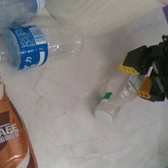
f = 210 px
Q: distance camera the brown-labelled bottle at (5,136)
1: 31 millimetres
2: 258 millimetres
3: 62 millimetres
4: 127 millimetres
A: 2
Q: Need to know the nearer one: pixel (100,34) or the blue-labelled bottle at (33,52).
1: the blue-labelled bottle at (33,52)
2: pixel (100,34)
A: 1
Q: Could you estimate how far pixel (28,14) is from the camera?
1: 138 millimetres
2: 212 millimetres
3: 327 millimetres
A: 3
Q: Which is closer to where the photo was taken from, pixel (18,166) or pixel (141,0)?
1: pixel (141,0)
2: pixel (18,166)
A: 2
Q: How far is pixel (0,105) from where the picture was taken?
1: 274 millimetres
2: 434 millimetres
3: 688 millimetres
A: 1
